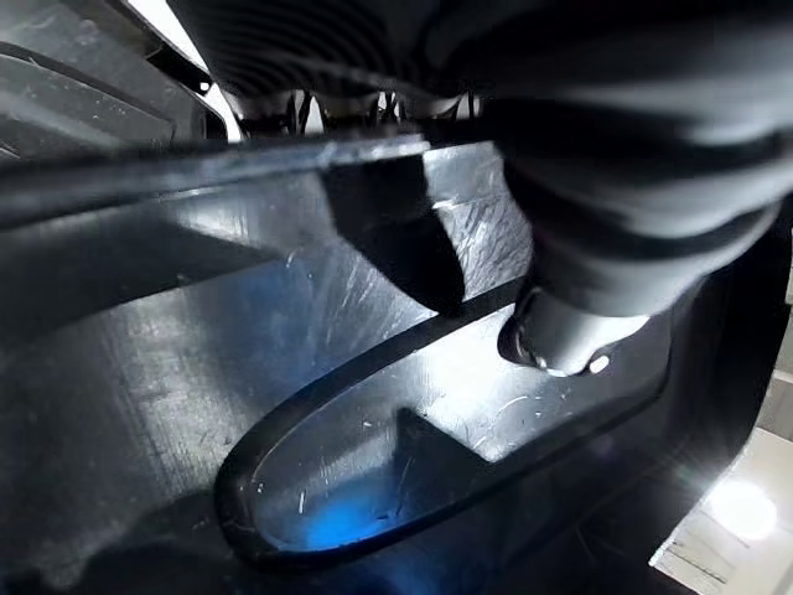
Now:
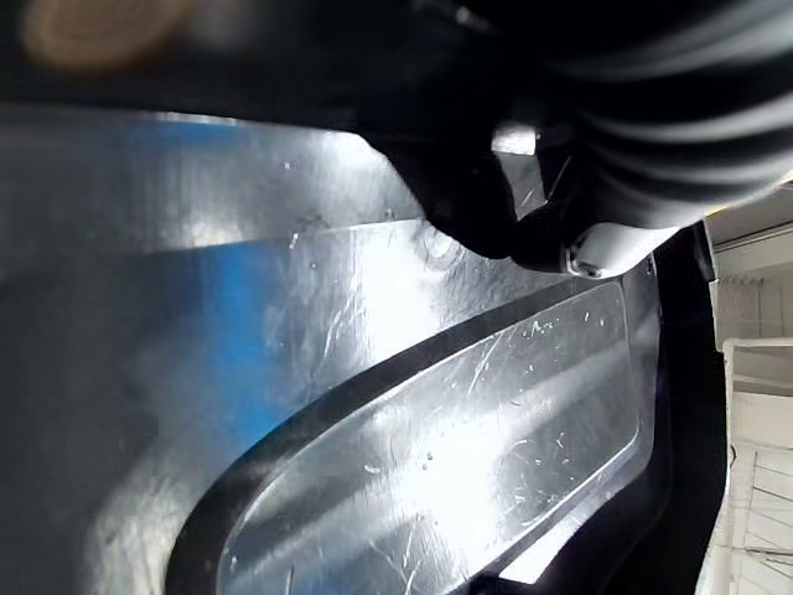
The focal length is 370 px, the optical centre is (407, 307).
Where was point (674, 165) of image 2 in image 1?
on the gripper
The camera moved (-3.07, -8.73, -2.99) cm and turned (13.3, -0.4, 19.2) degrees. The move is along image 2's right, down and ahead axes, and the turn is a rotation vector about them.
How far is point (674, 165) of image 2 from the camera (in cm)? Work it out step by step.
Match in image 1: it moves with the camera, so can't triangulate
Depth ≈ 7.5 cm
